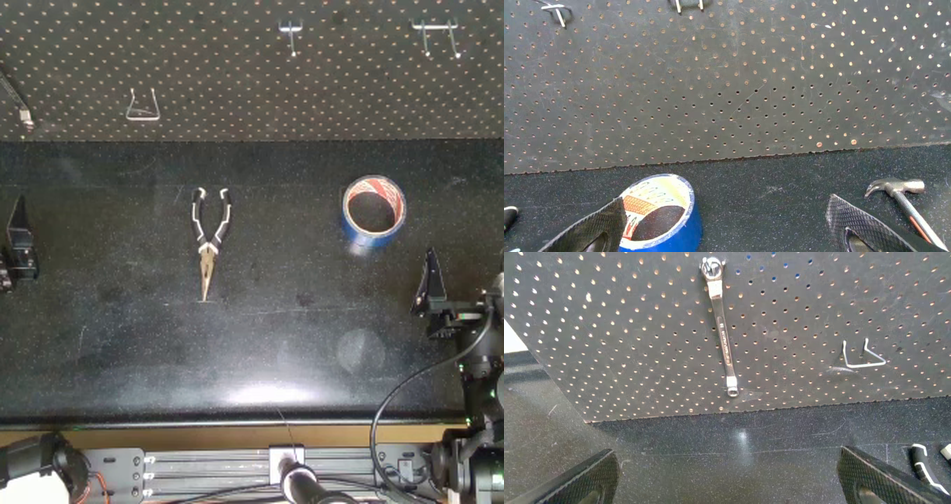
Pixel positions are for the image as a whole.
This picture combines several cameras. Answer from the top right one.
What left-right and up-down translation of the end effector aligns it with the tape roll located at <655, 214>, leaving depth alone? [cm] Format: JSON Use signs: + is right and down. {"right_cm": -9.0, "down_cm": 15.2}
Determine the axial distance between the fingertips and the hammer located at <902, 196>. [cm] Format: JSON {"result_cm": 11.4}
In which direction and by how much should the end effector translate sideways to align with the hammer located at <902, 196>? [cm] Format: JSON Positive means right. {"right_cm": 19.1}
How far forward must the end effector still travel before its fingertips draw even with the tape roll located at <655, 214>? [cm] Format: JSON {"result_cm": 12.1}
